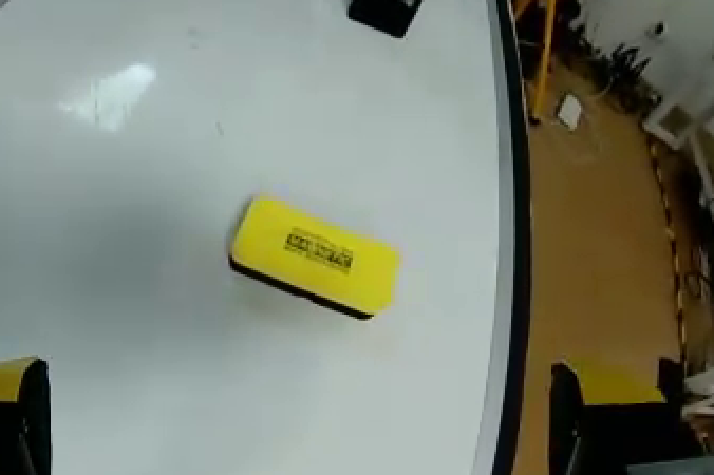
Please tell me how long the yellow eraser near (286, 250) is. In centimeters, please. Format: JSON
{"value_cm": 10.9}
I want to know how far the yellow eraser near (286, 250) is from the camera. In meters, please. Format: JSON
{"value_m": 0.292}
